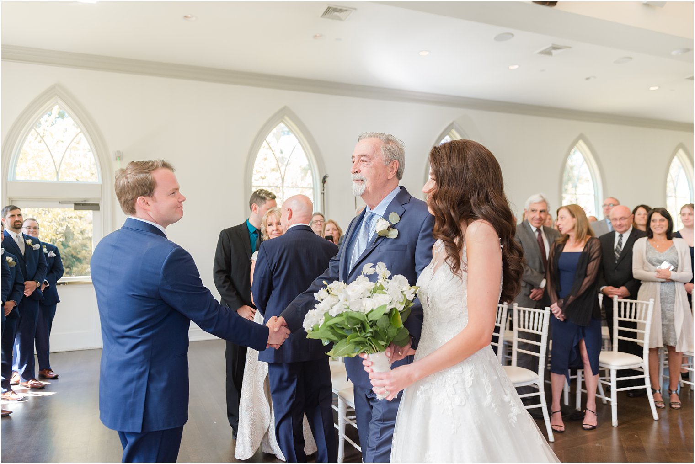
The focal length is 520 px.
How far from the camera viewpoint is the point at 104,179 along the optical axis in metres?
7.74

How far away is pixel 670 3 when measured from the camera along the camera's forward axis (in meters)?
6.29

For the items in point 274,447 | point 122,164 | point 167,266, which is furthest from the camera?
point 122,164

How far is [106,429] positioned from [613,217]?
16.7ft

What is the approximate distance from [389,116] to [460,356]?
8.43 metres

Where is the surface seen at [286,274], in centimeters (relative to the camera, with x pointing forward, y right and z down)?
(318, -38, 26)

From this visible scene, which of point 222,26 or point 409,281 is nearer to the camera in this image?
point 409,281

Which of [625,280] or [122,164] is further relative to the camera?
[122,164]

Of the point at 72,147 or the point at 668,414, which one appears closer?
the point at 668,414

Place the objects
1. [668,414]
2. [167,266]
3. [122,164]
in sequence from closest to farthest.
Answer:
[167,266] → [668,414] → [122,164]

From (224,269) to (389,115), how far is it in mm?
6401

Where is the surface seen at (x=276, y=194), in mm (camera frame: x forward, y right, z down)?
(9039, -1239, -658)

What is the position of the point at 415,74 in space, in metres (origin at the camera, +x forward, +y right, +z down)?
(8.67, 1.14, -2.65)

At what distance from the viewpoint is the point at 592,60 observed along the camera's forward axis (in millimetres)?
8211

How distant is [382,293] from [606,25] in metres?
5.74

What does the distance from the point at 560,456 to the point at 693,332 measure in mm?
2204

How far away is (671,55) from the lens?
7.18m

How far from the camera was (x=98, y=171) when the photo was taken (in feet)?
25.5

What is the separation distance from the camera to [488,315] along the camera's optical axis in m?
1.63

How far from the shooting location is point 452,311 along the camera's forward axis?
180 cm

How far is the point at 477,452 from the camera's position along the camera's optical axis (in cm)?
164

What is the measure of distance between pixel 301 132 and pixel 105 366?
7307 mm

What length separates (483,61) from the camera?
319 inches
